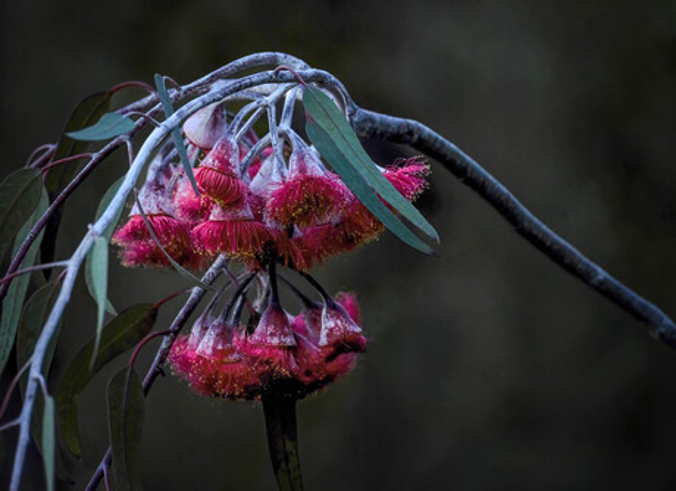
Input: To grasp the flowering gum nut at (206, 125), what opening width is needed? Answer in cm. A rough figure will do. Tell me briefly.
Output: For the flowering gum nut at (206, 125), the width is 2 centimetres.
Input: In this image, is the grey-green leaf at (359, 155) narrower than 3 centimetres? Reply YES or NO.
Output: YES
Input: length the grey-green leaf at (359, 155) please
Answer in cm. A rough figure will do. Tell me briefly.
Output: Physically, the grey-green leaf at (359, 155) is about 8 centimetres in length.
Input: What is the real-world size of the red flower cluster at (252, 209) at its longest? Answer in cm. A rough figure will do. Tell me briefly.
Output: End to end, the red flower cluster at (252, 209) spans about 13 centimetres.
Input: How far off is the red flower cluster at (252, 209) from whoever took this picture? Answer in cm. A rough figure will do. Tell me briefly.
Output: The red flower cluster at (252, 209) sits 46 centimetres from the camera.
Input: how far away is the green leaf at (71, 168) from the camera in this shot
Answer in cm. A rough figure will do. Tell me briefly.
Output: In camera coordinates, the green leaf at (71, 168) has a depth of 55 centimetres.
